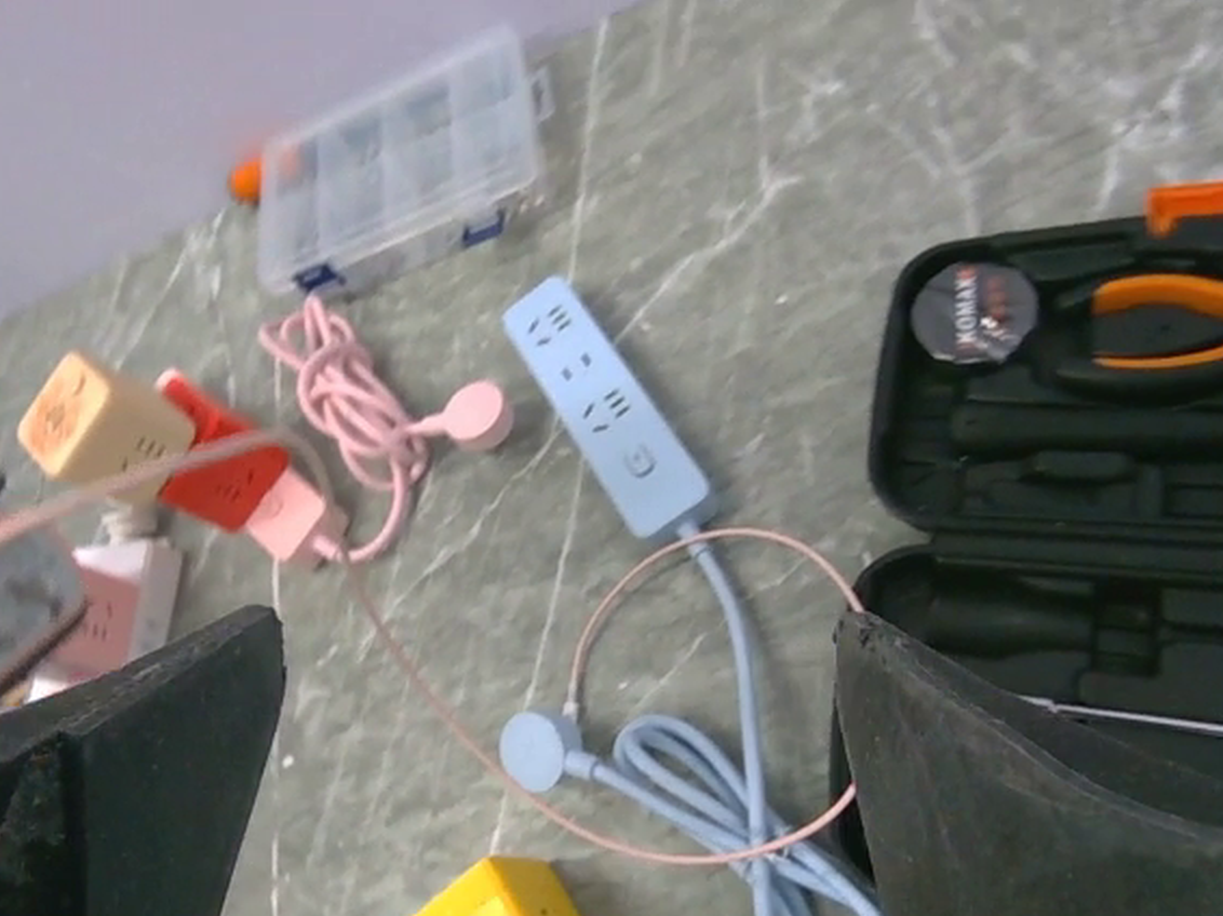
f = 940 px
The width across the beige cube at pixel [98, 424] works out to six centimetres.
The socket at pixel [638, 461] is at a depth of forty-seven centimetres.
The width across the socket at pixel [638, 461] works out to four centimetres.
